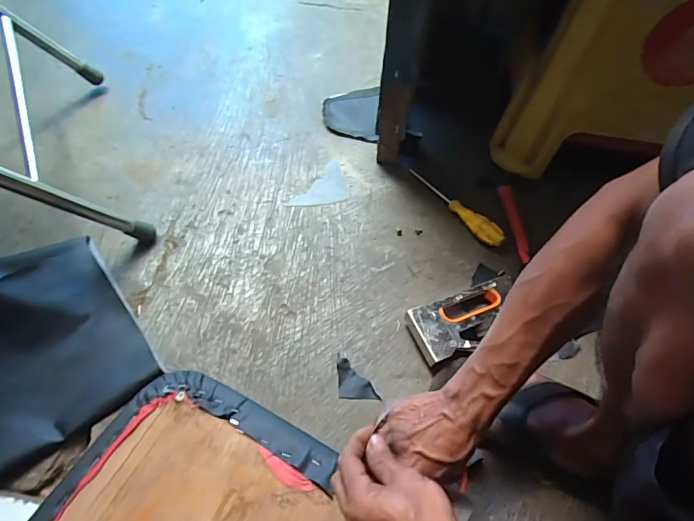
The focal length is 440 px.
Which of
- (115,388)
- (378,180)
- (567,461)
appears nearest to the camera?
(567,461)

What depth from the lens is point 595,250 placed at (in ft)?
1.26

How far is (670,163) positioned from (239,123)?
2.235ft

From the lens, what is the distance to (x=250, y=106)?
33.22 inches

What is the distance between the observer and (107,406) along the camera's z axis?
550 millimetres

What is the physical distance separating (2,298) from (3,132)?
319 mm

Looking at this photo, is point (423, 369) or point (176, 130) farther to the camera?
point (176, 130)

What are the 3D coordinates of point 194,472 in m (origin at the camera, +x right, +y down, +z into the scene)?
(-0.168, 0.233, 0.489)

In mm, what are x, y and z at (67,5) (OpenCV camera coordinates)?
(-604, -550, 959)

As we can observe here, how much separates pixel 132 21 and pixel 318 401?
3.012ft

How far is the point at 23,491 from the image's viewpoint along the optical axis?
50.2cm

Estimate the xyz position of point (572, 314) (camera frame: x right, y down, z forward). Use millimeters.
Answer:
(205, 49, 404)

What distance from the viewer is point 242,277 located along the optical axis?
65.8 centimetres

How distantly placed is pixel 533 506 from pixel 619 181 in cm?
38.2

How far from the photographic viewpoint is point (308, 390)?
1.896 feet

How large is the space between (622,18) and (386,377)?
1.914 feet

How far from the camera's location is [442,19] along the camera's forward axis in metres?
0.90

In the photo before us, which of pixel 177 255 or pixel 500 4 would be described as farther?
pixel 500 4

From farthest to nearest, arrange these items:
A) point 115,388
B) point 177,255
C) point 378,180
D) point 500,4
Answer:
1. point 500,4
2. point 378,180
3. point 177,255
4. point 115,388

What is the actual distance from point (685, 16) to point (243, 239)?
2.176 feet

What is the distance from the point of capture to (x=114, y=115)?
810 mm

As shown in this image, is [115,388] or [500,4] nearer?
[115,388]

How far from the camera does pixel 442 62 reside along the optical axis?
1025mm
